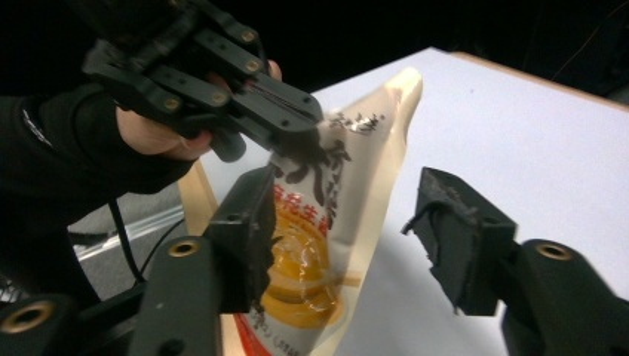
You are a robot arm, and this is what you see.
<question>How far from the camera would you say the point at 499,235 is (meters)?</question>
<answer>0.074 m.</answer>
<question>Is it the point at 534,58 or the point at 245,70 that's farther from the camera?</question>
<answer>The point at 534,58.</answer>
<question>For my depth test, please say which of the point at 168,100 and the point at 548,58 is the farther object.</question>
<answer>The point at 548,58.</answer>
